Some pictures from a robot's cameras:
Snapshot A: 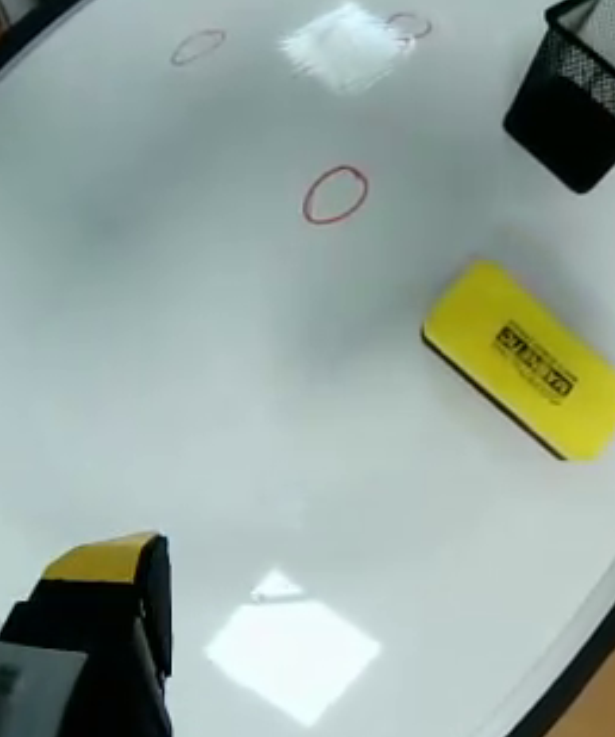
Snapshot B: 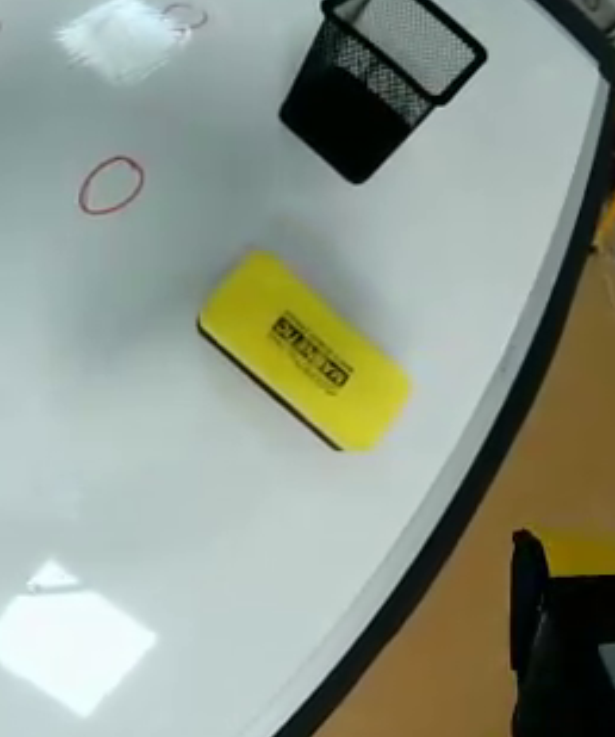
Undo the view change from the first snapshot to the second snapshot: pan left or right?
left
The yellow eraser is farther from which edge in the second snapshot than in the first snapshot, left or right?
right
